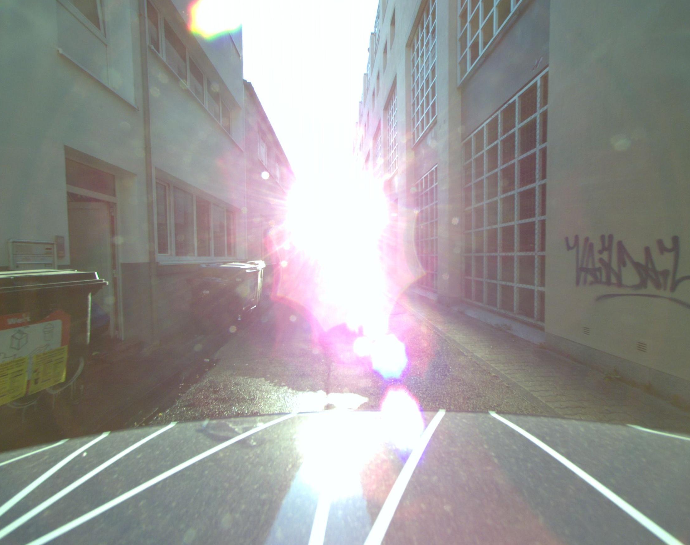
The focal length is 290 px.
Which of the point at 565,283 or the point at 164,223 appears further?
the point at 164,223

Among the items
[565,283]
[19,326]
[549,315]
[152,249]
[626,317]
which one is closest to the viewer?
[19,326]

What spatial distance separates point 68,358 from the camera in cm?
238

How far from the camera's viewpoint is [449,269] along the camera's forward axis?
7.79 metres

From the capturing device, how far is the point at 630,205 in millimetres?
2977

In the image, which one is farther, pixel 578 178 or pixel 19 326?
pixel 578 178

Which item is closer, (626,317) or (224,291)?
(626,317)

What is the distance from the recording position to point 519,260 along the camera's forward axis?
5.34 metres

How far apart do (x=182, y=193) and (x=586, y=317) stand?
718cm

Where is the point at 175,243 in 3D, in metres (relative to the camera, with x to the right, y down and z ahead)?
(-3.70, -0.64, 6.24)

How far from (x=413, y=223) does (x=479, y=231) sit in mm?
4608

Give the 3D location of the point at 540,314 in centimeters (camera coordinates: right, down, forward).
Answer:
(328, 70, 481)

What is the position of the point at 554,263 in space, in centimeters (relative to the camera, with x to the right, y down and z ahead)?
(298, -13, 405)

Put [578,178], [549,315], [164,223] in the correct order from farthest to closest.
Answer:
1. [164,223]
2. [549,315]
3. [578,178]

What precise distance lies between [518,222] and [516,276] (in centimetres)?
101

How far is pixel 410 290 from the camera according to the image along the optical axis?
40.2 ft

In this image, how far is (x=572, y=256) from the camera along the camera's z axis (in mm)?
3755

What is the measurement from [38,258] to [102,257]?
143 cm

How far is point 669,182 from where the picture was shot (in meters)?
2.62

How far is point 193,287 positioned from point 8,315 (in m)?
3.45

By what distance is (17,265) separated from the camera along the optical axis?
2.74m

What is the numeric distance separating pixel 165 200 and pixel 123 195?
1313mm

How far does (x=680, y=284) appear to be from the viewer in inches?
102
